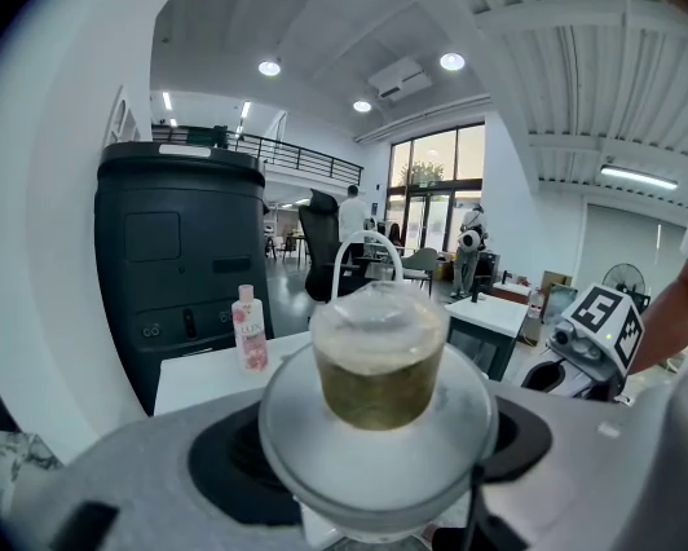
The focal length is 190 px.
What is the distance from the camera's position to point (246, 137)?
14.827 ft

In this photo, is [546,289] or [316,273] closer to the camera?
[316,273]

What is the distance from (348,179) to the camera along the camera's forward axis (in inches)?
261.75

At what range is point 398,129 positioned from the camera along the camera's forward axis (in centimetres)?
532.9

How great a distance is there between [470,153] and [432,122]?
1.383 metres

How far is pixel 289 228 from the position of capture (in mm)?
5614

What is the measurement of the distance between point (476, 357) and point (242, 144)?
6.452 metres

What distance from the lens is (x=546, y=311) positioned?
108.66 inches

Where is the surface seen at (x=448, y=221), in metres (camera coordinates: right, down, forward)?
(2.914, -1.575, 4.997)

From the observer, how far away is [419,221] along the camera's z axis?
5.763 meters

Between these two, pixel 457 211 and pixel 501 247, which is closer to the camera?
pixel 501 247

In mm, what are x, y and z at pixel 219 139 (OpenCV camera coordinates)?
(-3095, -3335, 3928)

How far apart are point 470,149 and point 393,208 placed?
3053mm

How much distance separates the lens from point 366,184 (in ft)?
22.500

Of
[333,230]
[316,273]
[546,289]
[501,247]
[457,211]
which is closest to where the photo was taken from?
[316,273]

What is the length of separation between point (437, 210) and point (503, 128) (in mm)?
2792

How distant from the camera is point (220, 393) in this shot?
0.338m
